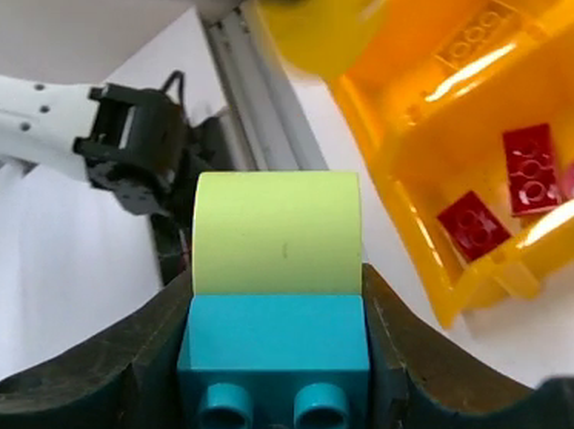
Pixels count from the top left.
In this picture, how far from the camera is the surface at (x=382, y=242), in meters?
0.464 m
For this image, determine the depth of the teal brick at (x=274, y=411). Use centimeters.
9.9 cm
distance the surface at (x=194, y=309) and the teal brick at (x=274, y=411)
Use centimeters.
2.4 cm
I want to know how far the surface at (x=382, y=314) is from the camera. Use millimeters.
105 mm
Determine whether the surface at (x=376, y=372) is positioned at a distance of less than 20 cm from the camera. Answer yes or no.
yes
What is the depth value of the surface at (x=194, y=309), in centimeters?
11.1 cm
